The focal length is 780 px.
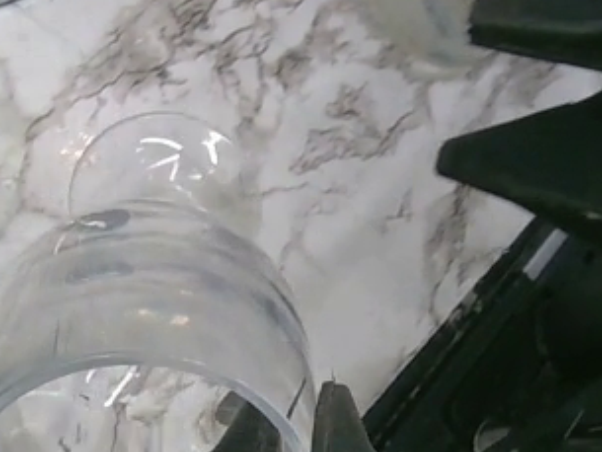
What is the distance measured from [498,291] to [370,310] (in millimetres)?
91

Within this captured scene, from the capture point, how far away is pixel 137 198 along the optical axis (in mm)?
350

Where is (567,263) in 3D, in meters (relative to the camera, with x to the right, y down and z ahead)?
(0.164, 0.023, 0.467)

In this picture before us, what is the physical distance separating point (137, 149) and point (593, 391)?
28.0cm

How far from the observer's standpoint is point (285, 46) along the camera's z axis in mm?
413

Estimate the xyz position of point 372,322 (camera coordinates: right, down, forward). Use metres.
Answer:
(0.037, 0.050, 0.394)

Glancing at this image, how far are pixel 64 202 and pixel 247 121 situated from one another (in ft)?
0.332

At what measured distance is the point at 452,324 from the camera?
418mm

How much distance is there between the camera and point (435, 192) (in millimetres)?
438

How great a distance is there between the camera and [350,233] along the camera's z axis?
40.2 cm

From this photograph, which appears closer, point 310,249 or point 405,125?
point 310,249

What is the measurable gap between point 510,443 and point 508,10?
0.883 feet

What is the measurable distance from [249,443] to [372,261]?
299 mm

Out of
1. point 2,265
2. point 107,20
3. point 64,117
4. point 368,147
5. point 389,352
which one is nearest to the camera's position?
point 2,265

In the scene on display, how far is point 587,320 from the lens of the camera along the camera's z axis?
1.311 ft

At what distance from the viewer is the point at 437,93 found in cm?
45.9

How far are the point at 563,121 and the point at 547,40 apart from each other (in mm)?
65

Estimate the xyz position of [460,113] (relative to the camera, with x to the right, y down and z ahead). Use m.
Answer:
(0.095, -0.066, 0.464)

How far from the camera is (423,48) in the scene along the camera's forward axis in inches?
17.92

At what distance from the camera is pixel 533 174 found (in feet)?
0.840

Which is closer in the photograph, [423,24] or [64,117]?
[64,117]

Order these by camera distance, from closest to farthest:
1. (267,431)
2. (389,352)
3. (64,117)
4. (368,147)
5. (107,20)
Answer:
(267,431) < (64,117) < (107,20) < (389,352) < (368,147)

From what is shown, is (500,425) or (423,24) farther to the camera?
(423,24)
